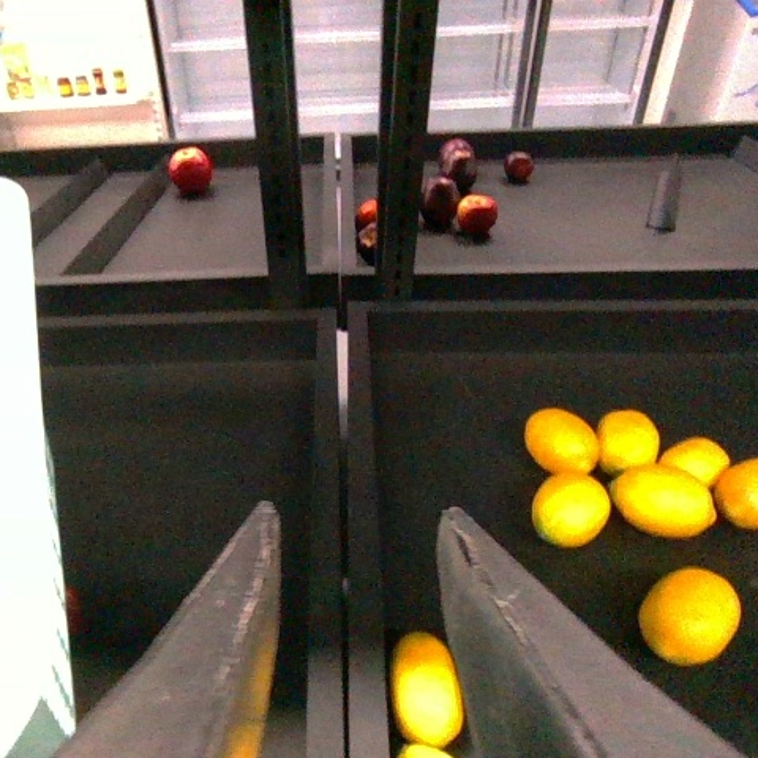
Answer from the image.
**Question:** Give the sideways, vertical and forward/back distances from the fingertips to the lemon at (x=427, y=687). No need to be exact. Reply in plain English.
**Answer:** 83 mm to the right, 359 mm down and 216 mm forward to get there.

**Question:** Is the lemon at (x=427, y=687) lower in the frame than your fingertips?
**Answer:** Yes.

